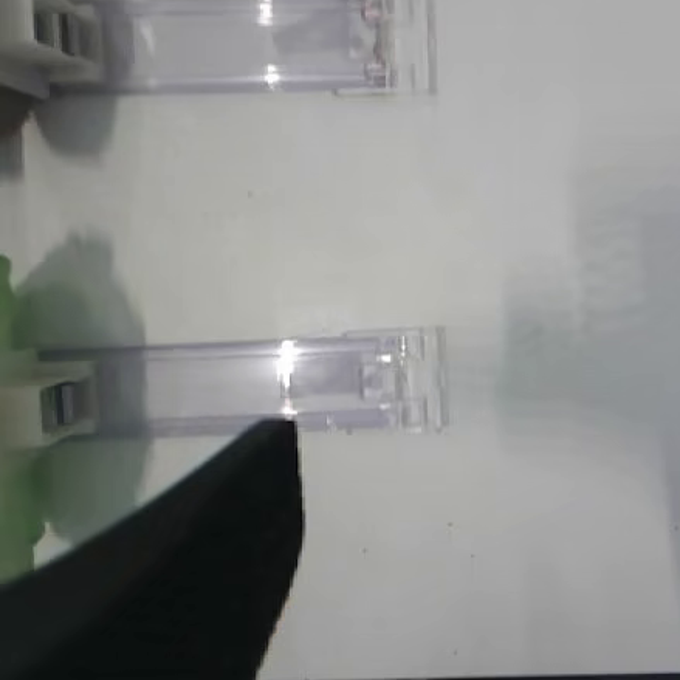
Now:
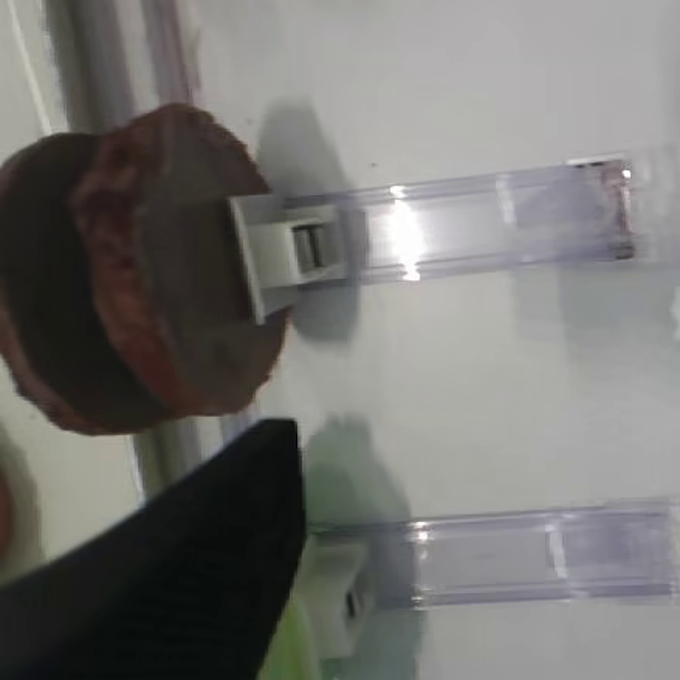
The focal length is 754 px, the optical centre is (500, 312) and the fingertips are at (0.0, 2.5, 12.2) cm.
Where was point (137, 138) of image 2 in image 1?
out of view
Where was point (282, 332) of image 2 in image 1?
[22, 119]
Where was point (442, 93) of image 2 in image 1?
out of view
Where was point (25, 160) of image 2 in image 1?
out of view
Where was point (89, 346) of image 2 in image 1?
out of view
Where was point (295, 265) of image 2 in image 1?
[30, 27]
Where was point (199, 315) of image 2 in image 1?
out of view
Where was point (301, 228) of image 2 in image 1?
[51, 9]
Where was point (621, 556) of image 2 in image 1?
[356, 387]
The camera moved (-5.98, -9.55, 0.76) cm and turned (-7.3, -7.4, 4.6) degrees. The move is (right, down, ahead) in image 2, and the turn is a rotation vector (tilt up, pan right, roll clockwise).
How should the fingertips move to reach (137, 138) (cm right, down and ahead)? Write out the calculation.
In image 1: out of view, so can't triangulate
Depth by eye ≈ 19.6 cm
Right of the camera = (x - centre x) · depth / focal length = (137 - 500) · 19.6 / 754 = -9.4 cm
Down from the camera = (y - centre y) · depth / focal length = (138 - 312) · 19.6 / 754 = -4.5 cm
From the fingertips = (right, down, depth) - fingertips = (-9.4, -4.5, 19.6) - (0.0, 2.5, 12.2) = (-9.4, -7.0, 7.4) cm
Between the fingers? no
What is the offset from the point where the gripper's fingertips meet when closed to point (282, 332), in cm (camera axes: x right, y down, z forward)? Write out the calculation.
In image 1: (22, 119)
Lens distortion: small
Without the rotation = (22, 119) rotated by (7.3, 7.4, -4.6) degrees = (118, 65)
Parallax in y = 65 - 332 = -267 px
Pixels from centre = 65 - 312 = -247 px
Depth = (focal length · move down - pixels from centre · move ahead) / parallax = (754 · (-9.55) - (-247) · 0.76) / (-267) = (-7200.7 - (-187.72)) / (-267) = -7012.98 / (-267) = 26.3 cm
Right of the camera = (x - centre x) · depth / focal length = (282 - 500) · 26.3 / 754 = -7.6 cm
Down from the camera = (y - centre y) · depth / focal length = (332 - 312) · 26.3 / 754 = 0.7 cm
From the fingertips = (right, down, depth) - fingertips = (-7.6, 0.7, 26.3) - (0.0, 2.5, 12.2) = (-7.6, -1.8, 14.1) cm
Between the fingers? no
